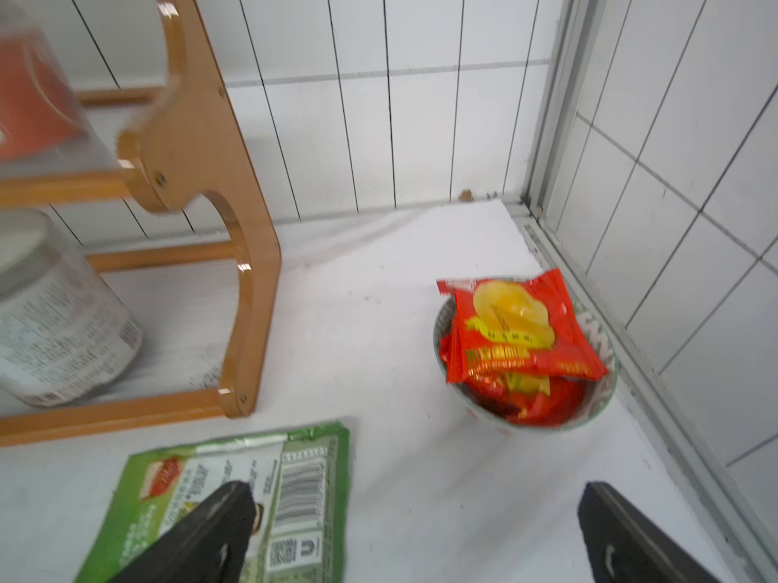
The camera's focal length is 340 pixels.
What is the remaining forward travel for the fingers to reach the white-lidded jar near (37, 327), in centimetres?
About 11.5cm
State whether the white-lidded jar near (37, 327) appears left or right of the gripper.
Left
